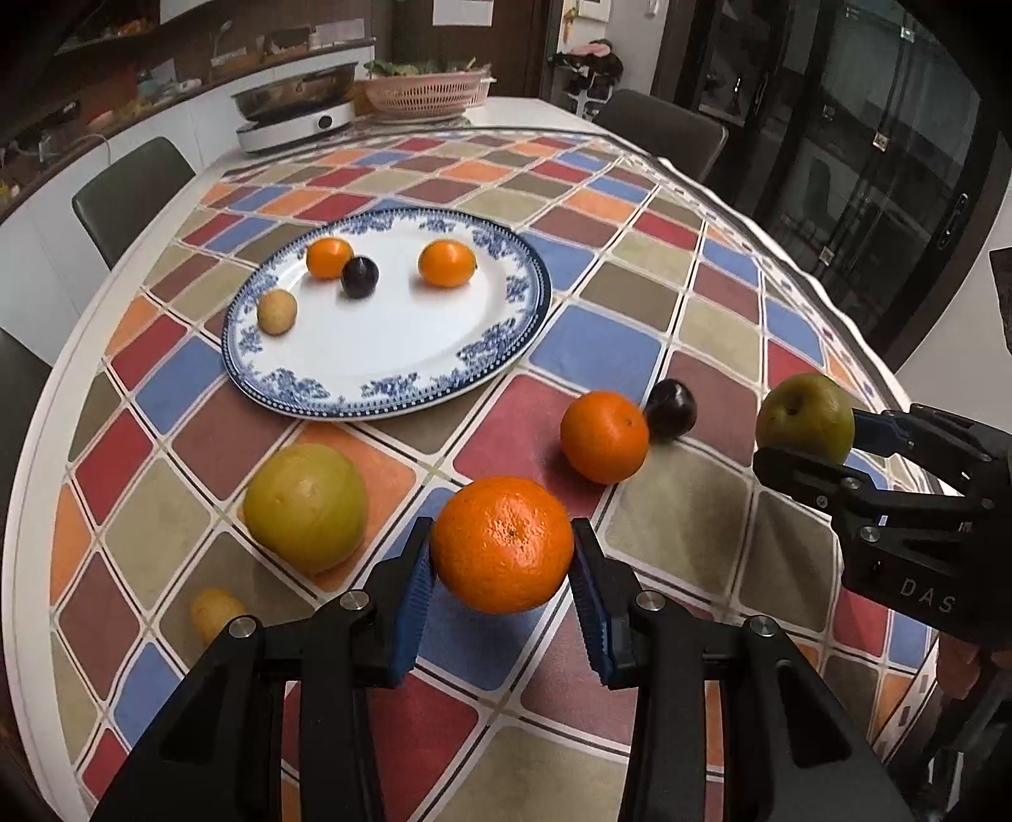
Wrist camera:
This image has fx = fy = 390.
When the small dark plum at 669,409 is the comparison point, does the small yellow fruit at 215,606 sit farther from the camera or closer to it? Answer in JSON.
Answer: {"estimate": "closer"}
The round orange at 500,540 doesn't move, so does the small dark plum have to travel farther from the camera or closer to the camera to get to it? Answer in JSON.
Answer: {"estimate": "closer"}
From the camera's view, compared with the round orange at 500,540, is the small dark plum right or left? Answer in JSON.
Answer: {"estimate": "right"}
